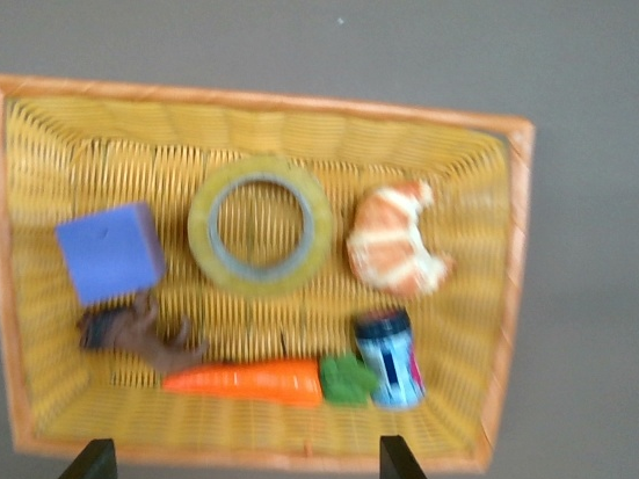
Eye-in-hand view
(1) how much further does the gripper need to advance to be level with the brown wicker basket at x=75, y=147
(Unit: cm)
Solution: 22.8
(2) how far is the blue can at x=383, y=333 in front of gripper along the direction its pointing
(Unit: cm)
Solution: 21.4
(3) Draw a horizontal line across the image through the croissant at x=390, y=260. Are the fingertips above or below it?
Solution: Below
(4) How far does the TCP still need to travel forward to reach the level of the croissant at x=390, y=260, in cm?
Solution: 20.4
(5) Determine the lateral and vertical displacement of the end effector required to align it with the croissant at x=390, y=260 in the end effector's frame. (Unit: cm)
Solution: right 10.2 and up 5.2
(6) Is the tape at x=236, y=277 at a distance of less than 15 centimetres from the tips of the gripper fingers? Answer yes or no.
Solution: No
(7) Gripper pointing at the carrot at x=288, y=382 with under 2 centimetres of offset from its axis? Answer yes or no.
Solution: No
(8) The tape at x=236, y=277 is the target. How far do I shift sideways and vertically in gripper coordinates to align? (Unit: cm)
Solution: left 2.2 and up 3.8
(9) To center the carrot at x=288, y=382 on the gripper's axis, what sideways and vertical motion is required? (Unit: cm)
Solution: right 2.1 and down 5.6
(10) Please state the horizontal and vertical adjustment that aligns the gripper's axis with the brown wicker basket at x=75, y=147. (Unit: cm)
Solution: left 15.6 and up 14.5
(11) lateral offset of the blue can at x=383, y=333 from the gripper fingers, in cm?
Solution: right 10.1
